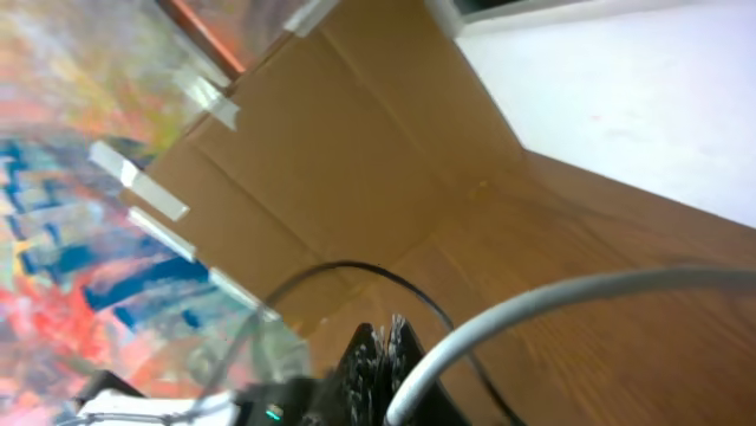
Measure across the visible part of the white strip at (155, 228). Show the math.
Actual size ≈ 17.2 cm
Endpoints: (129, 210), (194, 255)
Size in pixels = √((194 − 129)² + (255 − 210)²) = 79 px
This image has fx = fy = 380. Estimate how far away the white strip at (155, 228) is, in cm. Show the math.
Distance from the camera = focal length × actual size ÷ size in pixels = 380 × 17.2 ÷ 79 = 82.7 cm
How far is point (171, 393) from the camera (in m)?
1.035
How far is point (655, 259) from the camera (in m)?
0.589
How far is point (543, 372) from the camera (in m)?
0.581
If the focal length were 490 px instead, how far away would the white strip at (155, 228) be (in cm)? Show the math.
Distance from the camera = focal length × actual size ÷ size in pixels = 490 × 17.2 ÷ 79 = 106.7 cm
